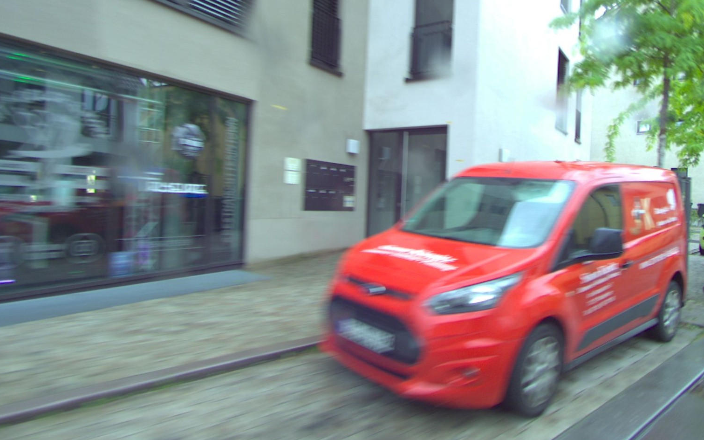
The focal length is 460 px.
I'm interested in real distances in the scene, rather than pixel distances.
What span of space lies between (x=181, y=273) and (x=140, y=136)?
6.21 ft

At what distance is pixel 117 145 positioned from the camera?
229 inches

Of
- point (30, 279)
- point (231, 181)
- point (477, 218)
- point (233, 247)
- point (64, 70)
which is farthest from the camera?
point (233, 247)

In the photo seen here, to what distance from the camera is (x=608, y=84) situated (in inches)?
1134

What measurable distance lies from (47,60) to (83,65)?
14.4 inches

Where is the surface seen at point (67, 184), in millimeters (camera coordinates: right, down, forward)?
(-3324, -410, 5530)

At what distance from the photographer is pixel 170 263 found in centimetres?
693

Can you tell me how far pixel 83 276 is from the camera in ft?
20.7

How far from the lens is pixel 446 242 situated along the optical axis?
3.55m

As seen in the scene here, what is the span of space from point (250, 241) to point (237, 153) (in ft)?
4.71

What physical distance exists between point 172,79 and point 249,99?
4.52 ft

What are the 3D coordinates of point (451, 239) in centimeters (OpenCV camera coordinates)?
(78, 14, 361)

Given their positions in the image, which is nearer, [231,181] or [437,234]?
[437,234]

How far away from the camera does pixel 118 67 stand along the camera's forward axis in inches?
226

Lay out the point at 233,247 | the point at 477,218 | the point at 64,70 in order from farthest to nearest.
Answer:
the point at 233,247 > the point at 64,70 > the point at 477,218

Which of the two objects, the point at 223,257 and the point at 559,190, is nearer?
the point at 559,190

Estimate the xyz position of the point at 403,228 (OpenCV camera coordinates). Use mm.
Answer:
(496, 74, 4401)

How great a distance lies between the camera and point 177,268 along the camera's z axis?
667 centimetres

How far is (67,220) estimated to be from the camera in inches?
340

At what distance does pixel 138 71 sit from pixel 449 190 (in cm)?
425

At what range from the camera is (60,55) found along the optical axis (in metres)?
5.21

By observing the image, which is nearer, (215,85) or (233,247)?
(215,85)

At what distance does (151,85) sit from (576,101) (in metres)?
14.0
